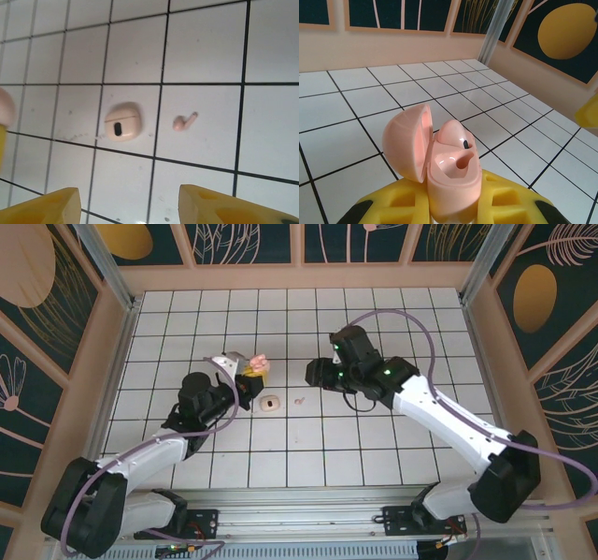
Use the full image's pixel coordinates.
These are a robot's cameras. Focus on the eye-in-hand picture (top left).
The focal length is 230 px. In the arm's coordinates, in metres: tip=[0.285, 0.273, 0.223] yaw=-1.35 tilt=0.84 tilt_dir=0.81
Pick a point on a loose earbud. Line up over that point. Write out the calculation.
Loose earbud: at (185, 121)
Where the gripper would land: (223, 172)
Gap right in the picture ~ -0.038 m
Gap up in the picture ~ 0.062 m
Picture right, in the arm's axes = (cos(yaw), sin(yaw)) = (cos(-1.35), sin(-1.35)) = (0.219, -0.976)
Picture up, in the arm's axes = (-sin(yaw), cos(yaw)) = (0.976, 0.219)
Move = gap right * picture right + gap up * picture up = -0.038 * (0.219, -0.976) + 0.062 * (0.976, 0.219) = (0.052, 0.051) m
New position = tip + move = (0.285, 0.273) + (0.052, 0.051) = (0.337, 0.324) m
Distance to move = sqrt(0.052**2 + 0.051**2) = 0.073 m
Lined up before the move (within 0.02 m)? 0.073 >= 0.02, so no
